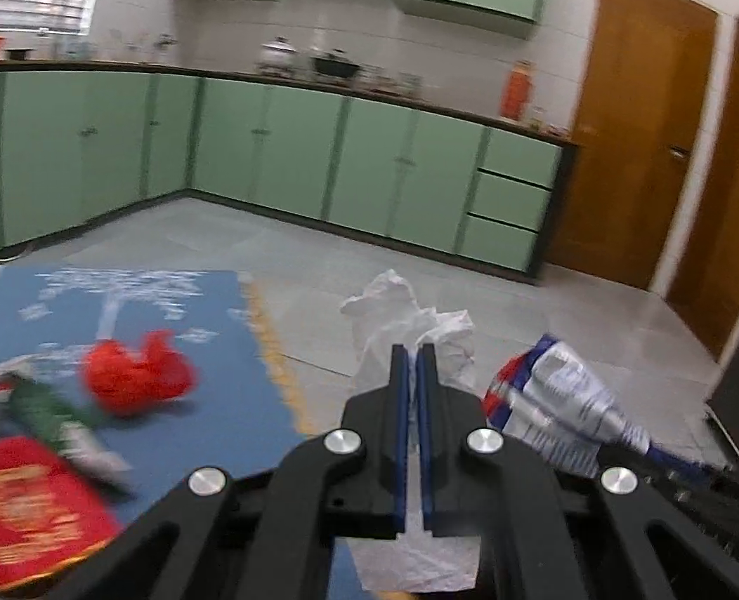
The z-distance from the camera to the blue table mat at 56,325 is 0.34 m.
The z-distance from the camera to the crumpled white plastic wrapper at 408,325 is 0.14 m.
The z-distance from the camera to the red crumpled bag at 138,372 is 0.28 m.
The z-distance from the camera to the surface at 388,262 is 2.14 m.
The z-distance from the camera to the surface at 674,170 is 2.22 m.
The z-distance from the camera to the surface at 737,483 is 0.16 m.
